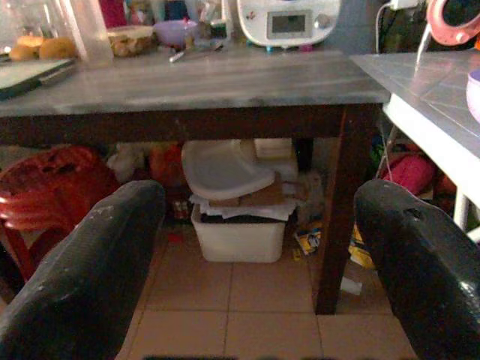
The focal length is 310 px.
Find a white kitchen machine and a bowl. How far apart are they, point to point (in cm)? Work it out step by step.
White kitchen machine: at (286, 24), depth ≈ 80.9 cm
Bowl: at (170, 31), depth ≈ 89.7 cm
Gap across the image ≈ 32.9 cm
Depth gap = 89.7 − 80.9 = 8.8 cm
Total distance = √(gap across the image² + depth gap²) = √(32.9² + 8.8²) = 34.1 cm
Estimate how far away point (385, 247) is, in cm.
8.1
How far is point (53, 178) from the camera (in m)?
0.808
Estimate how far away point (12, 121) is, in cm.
55.9
